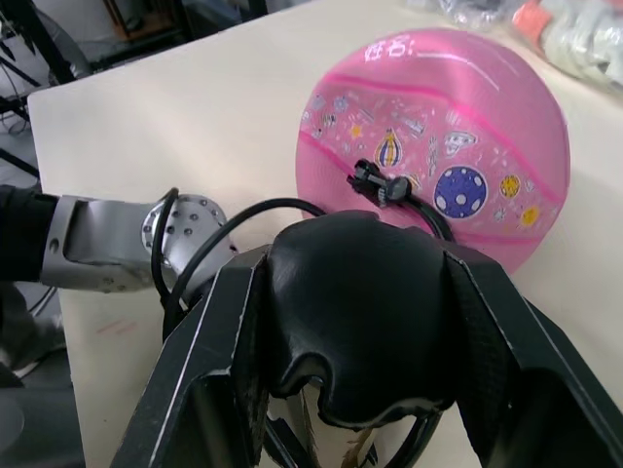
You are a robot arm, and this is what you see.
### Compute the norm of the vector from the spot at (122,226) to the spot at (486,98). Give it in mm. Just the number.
240

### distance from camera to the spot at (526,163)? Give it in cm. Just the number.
20.3

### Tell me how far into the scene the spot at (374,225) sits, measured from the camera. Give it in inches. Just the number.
3.2

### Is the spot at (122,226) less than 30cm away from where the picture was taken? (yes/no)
yes

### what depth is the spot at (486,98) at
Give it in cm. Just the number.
19.7

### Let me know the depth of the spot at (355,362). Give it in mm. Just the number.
63

